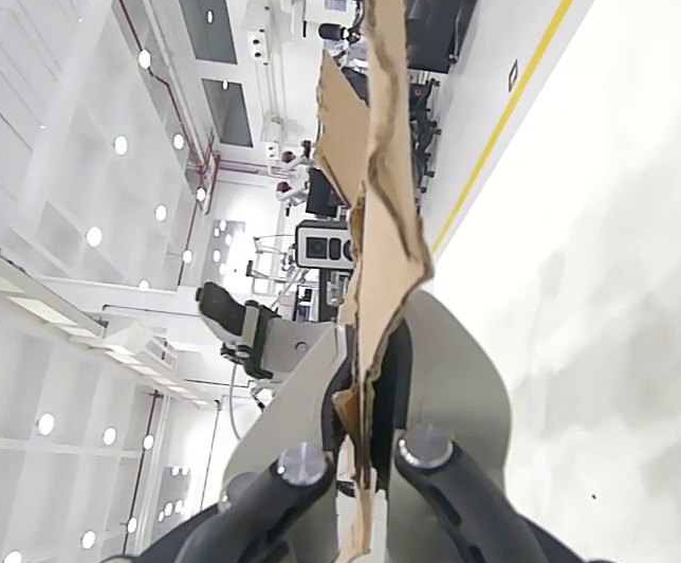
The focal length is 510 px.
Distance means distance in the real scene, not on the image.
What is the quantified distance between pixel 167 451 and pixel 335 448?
7.948 metres

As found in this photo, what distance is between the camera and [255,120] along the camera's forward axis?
7.030m

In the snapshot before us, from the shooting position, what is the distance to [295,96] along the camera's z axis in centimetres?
655.9

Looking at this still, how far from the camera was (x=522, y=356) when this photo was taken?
0.427 metres

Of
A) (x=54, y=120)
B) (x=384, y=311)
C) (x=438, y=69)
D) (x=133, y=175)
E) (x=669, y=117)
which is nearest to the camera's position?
(x=384, y=311)

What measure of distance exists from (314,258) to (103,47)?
6598 millimetres

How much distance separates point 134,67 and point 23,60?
1767 millimetres

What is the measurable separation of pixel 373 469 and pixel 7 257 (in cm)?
566.0

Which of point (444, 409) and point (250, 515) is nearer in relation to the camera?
point (250, 515)

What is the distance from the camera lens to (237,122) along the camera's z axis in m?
7.238

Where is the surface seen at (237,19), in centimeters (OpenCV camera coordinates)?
(-130.6, -325.3, 657.4)

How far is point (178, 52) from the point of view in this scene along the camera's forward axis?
22.950ft

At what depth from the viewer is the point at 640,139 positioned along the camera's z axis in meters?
0.291

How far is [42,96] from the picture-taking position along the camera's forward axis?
5050 mm

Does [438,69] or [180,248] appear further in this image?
[180,248]

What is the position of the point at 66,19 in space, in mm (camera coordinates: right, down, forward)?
(-2707, -2563, 5207)

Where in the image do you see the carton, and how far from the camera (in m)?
[383,242], 0.092 m

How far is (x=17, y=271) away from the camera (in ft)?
14.773
